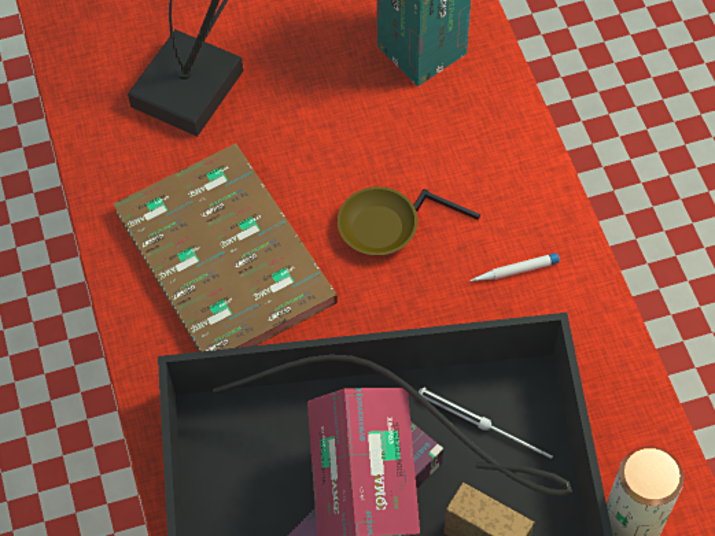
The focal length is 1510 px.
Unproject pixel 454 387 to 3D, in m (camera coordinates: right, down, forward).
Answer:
(0.093, 0.114, 1.442)

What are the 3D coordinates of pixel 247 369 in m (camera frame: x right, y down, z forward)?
(-0.103, 0.095, 1.412)

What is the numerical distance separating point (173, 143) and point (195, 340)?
0.247 m

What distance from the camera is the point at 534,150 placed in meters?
1.578

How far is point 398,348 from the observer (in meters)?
1.409

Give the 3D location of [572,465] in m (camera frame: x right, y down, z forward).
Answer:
(0.199, 0.183, 1.400)

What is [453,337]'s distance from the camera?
4.601ft

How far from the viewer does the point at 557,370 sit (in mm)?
1441

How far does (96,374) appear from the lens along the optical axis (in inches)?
93.13

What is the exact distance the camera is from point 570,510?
1.378 metres

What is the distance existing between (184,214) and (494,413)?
37.4 centimetres

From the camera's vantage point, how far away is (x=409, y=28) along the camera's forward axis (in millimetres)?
1554

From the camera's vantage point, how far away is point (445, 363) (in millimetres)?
1449

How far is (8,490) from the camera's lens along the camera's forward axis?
227.1cm
